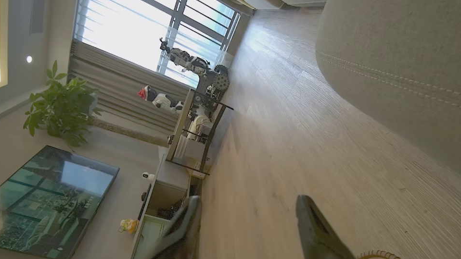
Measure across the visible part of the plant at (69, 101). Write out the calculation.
Real size ≈ 83.4 cm
Opposite edges: (48, 134), (84, 79)
Size in pixels = sqrt((84 - 48)^2 + (134 - 79)^2) = 66 px
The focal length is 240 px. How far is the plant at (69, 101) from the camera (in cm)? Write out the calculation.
Depth = focal length * real size / size in pixels = 240 * 83.4 / 66 = 303.3 cm
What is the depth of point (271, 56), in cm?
179.9
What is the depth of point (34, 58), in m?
3.02
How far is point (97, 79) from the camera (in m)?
3.35
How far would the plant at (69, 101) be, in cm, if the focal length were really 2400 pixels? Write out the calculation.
Depth = focal length * real size / size in pixels = 2400 * 83.4 / 66 = 3032.7 cm
